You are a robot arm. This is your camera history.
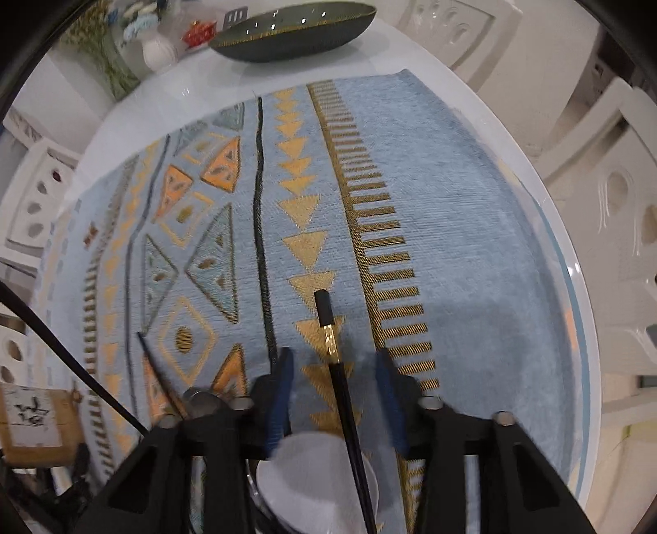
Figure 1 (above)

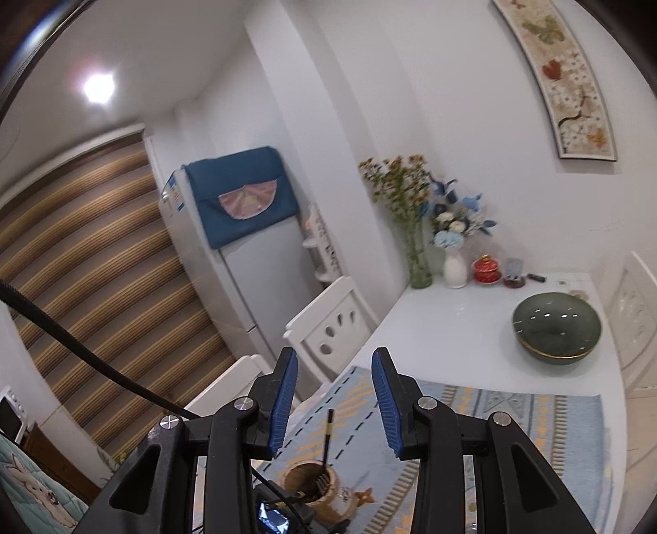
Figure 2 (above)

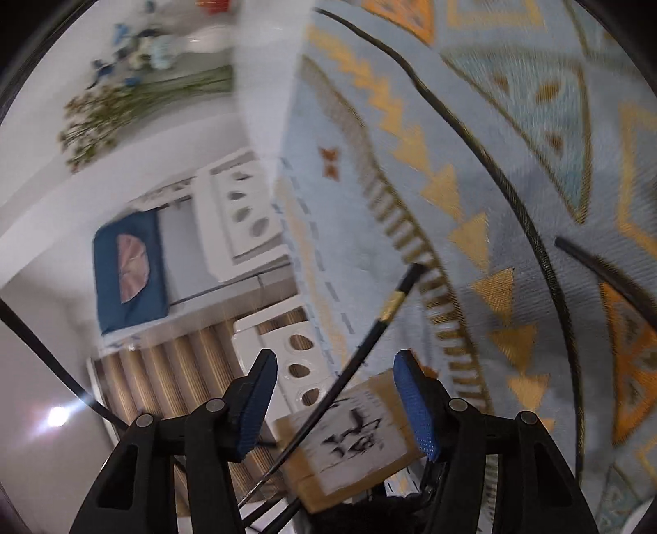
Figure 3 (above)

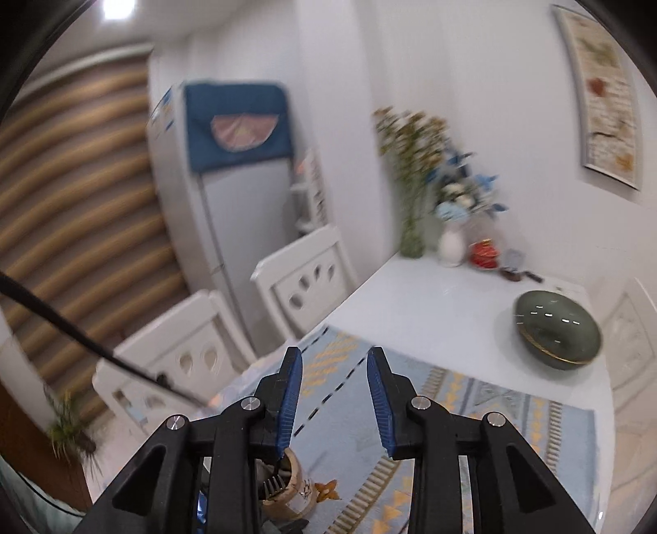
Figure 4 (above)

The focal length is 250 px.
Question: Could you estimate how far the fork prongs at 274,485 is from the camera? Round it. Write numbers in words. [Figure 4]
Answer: Twenty centimetres.

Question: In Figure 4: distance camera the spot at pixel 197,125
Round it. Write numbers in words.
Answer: Sixty-eight centimetres.

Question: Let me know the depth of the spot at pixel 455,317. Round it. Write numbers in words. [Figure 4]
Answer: Fifty-eight centimetres.

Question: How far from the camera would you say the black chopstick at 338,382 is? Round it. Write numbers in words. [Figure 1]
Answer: Thirteen centimetres.

